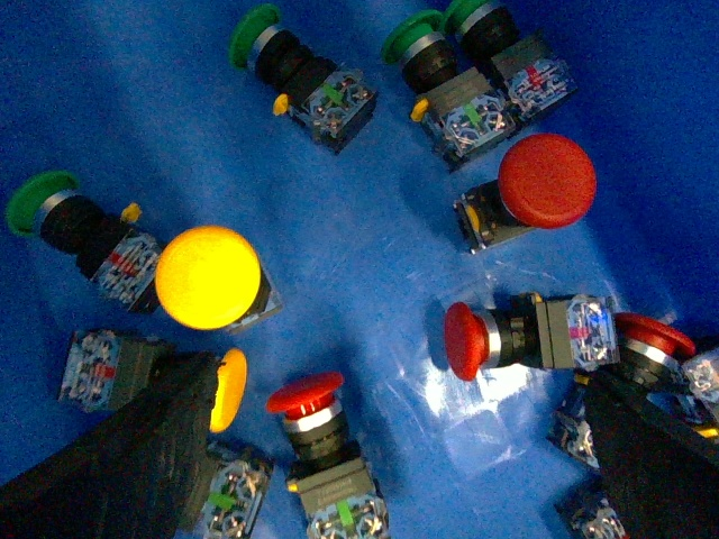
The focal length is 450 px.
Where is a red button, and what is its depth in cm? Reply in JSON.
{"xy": [308, 395], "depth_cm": 19.8}
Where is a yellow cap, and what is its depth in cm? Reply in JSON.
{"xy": [208, 266], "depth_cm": 16.1}
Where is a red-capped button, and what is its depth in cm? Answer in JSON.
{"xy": [547, 176], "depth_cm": 17.1}
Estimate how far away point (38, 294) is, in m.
0.230
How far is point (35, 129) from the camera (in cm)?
24.2
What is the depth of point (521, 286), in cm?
23.8
